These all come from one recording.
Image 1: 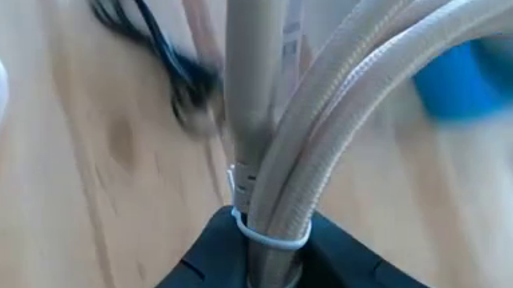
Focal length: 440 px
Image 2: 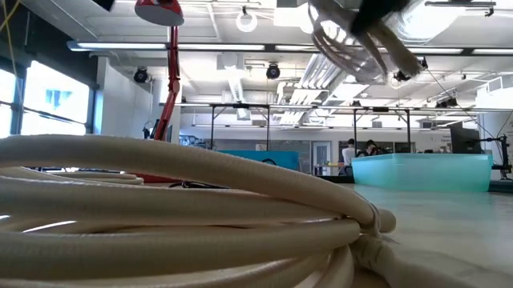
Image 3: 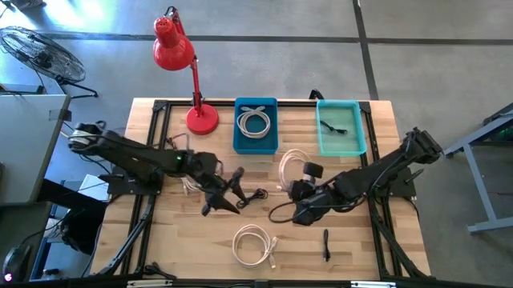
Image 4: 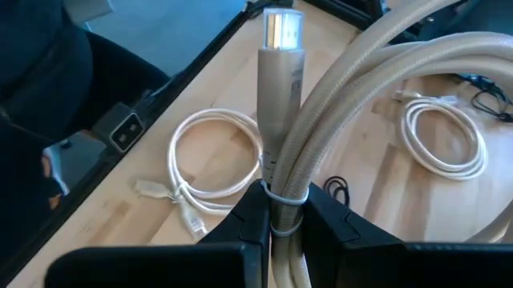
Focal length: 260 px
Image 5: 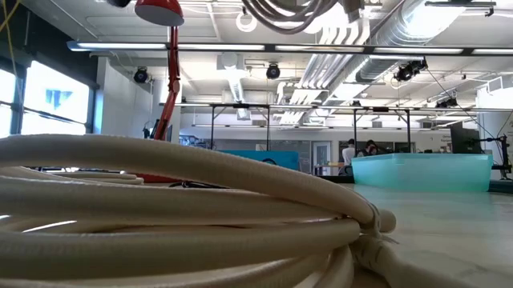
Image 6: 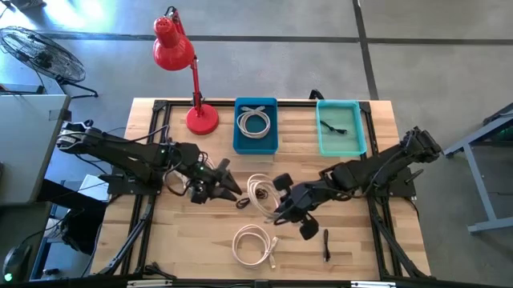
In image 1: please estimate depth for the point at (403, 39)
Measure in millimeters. 82 mm.
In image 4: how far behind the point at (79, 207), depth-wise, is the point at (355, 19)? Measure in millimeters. 214 mm.
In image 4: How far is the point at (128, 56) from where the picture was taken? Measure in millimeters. 378 mm.
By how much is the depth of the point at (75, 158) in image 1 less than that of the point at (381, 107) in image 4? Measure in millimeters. 171 mm.
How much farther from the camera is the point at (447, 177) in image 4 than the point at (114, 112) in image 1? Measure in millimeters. 113 mm.
